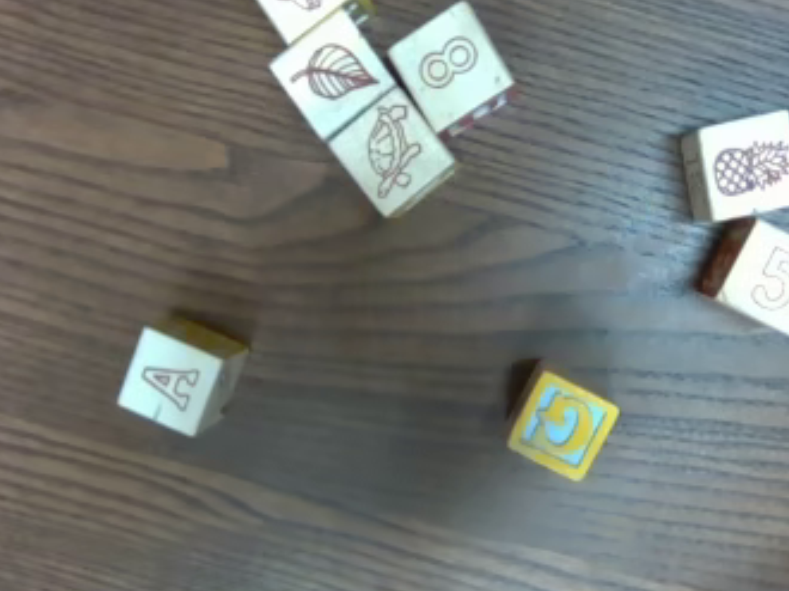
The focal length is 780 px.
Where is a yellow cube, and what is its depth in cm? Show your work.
Pixel: (563, 417)
Opposite edges: (521, 405), (600, 445)
Size in pixels = √((600 − 521)² + (445 − 405)²) = 89 px
True size ≈ 3.0 cm
Distance from the camera = focal length × true size / size in pixels = 780 × 3.0 / 89 = 26.3 cm
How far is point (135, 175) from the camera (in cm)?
28.5
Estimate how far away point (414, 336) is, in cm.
29.2
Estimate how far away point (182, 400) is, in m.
0.268
